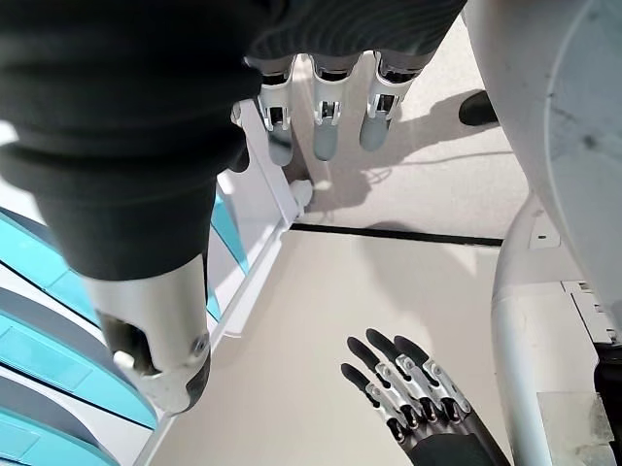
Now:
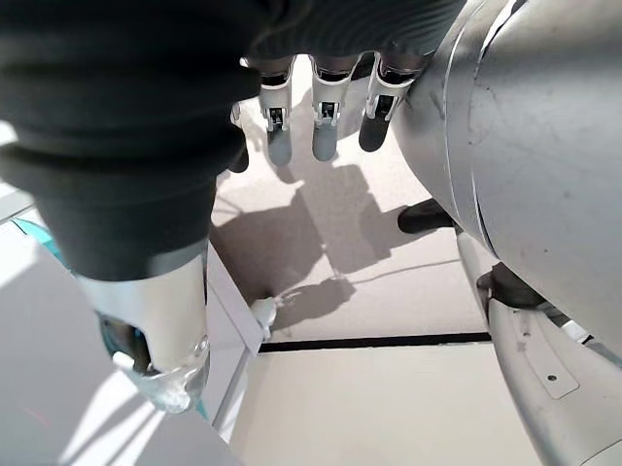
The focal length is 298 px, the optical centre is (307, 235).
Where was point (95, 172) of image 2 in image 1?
on the gripper
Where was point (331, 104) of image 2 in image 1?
on the gripper
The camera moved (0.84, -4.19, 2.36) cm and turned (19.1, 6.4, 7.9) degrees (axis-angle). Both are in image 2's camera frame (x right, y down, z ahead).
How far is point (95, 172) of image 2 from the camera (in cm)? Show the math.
Match in image 1: it moves with the camera, so can't triangulate
Depth by eye: about 4.7 cm
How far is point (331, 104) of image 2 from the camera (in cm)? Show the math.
Match in image 1: it moves with the camera, so can't triangulate
Depth by eye: about 12.9 cm
